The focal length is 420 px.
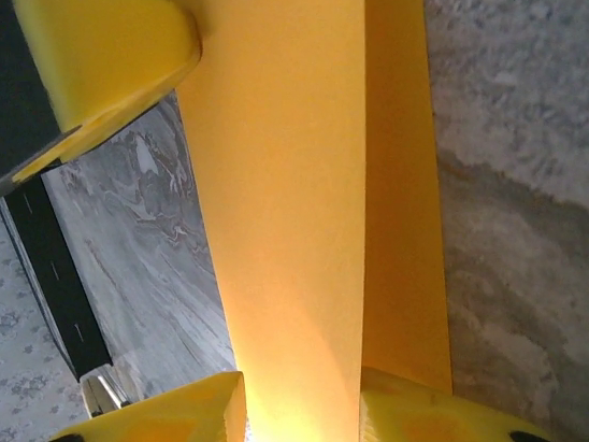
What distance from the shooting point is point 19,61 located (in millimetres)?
88

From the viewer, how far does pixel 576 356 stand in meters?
0.07

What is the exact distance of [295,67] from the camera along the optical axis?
0.09 m

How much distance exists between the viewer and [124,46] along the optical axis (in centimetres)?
9.9

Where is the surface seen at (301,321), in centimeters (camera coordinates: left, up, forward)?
(-0.2, -3.0, 12.7)

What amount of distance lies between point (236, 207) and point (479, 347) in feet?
0.27

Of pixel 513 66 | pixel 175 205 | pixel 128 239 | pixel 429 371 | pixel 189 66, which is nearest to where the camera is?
pixel 513 66

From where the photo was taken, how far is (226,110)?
122 millimetres

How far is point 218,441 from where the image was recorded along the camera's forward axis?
0.07 meters

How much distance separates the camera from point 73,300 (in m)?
0.48

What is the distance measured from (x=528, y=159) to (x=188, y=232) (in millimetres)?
141

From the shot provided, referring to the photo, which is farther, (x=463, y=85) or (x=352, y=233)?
(x=352, y=233)

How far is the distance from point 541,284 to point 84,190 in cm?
31.6

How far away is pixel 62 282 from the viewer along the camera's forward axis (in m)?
0.48

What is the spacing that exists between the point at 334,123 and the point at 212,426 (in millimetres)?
63

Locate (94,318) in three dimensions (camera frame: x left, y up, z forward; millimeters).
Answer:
(241, -118, 497)

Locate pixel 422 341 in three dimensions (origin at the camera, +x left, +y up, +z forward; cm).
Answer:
(-2.8, -2.6, 9.1)

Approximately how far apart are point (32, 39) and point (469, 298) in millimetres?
103

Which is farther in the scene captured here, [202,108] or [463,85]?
[202,108]

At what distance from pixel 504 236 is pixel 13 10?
0.10 m

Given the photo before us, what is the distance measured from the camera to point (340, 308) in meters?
0.11

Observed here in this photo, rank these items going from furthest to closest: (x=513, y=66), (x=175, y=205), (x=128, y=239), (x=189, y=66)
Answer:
1. (x=128, y=239)
2. (x=175, y=205)
3. (x=189, y=66)
4. (x=513, y=66)

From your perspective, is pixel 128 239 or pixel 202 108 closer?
pixel 202 108
